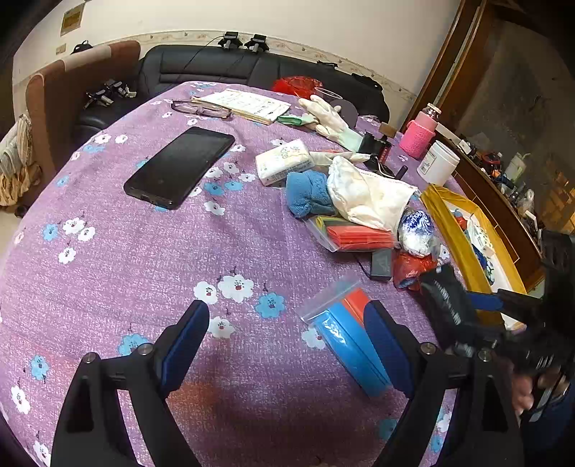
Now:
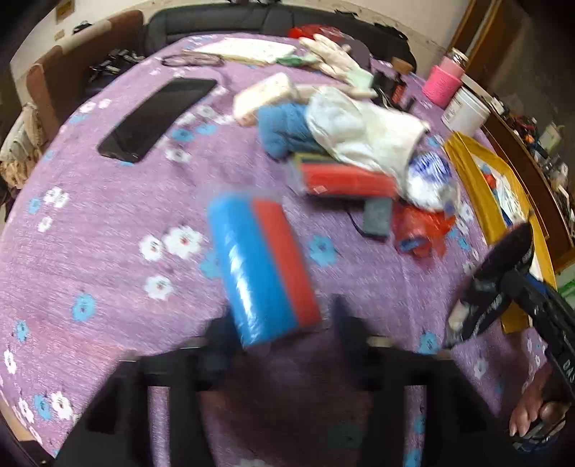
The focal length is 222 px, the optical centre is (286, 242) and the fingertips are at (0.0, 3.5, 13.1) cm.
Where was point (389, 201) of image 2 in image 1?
[389, 251]
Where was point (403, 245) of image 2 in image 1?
[401, 284]
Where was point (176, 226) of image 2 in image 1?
[227, 274]
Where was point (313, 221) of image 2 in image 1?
[334, 269]
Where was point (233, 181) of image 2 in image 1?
[268, 236]
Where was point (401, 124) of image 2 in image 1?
[395, 189]
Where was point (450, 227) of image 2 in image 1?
[435, 267]
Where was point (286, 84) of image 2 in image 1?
[305, 151]
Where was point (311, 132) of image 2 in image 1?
[332, 198]
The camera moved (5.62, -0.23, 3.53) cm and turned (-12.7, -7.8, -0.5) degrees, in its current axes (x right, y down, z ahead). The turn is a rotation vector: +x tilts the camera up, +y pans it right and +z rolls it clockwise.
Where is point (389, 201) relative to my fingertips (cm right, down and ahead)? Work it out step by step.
Same point in image 1: (389, 251)
Lens distortion: small
Without the rotation = (389, 251) rotated by (12.7, 7.8, 0.5) degrees = (431, 201)
Parallax in x = 431 - 389 = 42 px
Pixels from centre = 431 - 286 = 145 px
Depth = (focal length × move right - pixels from centre × move ahead) / parallax = (222 × 5.62 - 145 × 3.53) / 42 = (1247.64 - 511.85) / 42 = 735.79 / 42 = 17.5 cm
Right of the camera ≈ 8.9 cm
Down from the camera ≈ -3.5 cm
From the fingertips = (right, down, depth) - fingertips = (8.9, -3.5, 17.5) - (0.0, 3.5, 13.1) = (8.9, -7.0, 4.4) cm
Between the fingers? no
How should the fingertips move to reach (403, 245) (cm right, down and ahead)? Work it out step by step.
Same point in image 1: (401, 284)
Lens distortion: too large to triangulate
Estimated depth ≈ 16.6 cm
Right of the camera ≈ 9.7 cm
Down from the camera ≈ 0.3 cm
From the fingertips = (right, down, depth) - fingertips = (9.7, 0.3, 16.6) - (0.0, 3.5, 13.1) = (9.7, -3.2, 3.5) cm
Between the fingers? no
